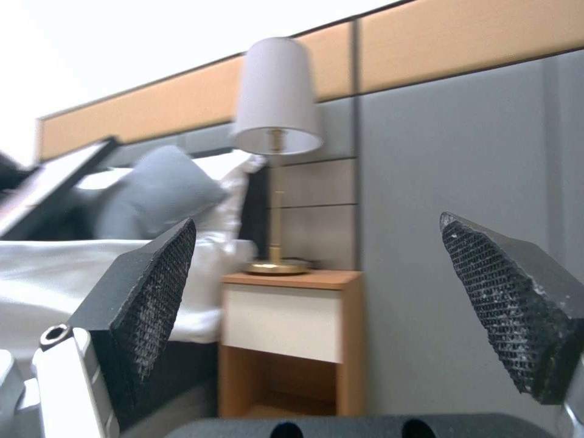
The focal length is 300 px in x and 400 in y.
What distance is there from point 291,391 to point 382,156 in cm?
74.3

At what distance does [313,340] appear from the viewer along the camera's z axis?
81.0cm

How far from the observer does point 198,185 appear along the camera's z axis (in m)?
0.99

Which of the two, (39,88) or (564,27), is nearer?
(564,27)

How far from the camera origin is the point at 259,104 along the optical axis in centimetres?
98.5

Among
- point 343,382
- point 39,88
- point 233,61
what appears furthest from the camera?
point 39,88

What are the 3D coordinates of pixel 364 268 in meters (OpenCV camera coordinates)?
(0.250, 0.133, 1.039)

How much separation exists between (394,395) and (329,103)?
814mm

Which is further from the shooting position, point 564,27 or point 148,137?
point 148,137

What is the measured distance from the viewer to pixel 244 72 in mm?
1047

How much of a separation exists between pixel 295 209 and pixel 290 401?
0.53 metres

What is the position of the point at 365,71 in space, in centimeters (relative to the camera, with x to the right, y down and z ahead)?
(27.9, -42.4, 113.7)

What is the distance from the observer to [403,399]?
3.149 ft

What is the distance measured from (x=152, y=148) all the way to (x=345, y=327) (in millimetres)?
1215

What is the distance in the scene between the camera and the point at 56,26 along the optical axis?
185.9 centimetres

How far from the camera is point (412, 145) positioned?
3.314 feet

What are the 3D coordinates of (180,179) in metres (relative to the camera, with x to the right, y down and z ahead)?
(-0.373, -0.097, 0.980)

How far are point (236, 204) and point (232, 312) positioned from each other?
330 mm

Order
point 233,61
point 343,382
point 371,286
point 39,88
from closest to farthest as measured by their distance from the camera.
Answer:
point 343,382
point 371,286
point 233,61
point 39,88

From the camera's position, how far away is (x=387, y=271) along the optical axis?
1008 millimetres

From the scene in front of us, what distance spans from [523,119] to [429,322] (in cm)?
54.7

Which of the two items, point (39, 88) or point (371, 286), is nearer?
point (371, 286)

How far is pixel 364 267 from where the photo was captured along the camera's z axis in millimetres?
1039
